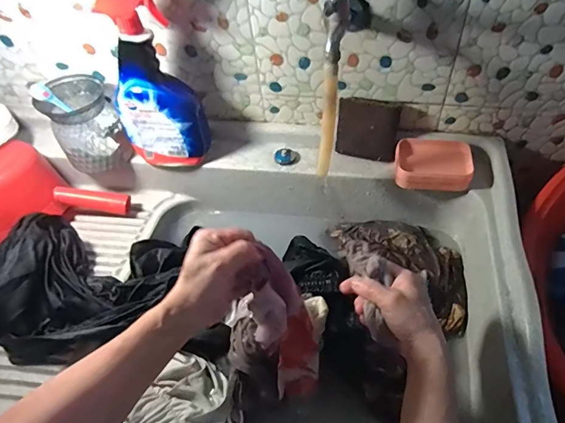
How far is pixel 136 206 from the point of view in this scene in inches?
30.79

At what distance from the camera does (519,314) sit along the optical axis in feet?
1.611

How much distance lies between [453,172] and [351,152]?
176 millimetres

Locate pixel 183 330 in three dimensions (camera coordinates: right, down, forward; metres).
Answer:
(-0.093, 0.116, 0.403)

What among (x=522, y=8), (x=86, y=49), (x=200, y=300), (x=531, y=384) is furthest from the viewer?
(x=86, y=49)

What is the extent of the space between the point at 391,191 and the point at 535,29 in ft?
0.999

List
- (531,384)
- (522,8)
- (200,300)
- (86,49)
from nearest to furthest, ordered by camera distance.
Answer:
(200,300)
(531,384)
(522,8)
(86,49)

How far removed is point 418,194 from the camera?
0.692 meters

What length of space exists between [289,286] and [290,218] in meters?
0.343

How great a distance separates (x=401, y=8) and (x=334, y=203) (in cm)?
32.3

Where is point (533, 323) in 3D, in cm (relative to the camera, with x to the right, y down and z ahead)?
(31.0, 13.8, 46.4)

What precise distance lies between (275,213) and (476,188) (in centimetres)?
36.4

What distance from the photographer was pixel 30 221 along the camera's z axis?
643 millimetres

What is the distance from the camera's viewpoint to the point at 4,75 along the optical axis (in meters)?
0.792

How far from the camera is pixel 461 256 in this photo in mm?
693

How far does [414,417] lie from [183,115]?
538mm

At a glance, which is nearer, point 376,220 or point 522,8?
point 522,8

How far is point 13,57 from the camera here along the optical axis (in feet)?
2.479

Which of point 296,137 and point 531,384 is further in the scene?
point 296,137

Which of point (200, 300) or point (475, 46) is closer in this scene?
point (200, 300)

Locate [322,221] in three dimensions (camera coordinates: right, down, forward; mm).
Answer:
(79, 22, 784)

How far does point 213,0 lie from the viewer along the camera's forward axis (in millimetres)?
617

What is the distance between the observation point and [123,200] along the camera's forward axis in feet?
2.491
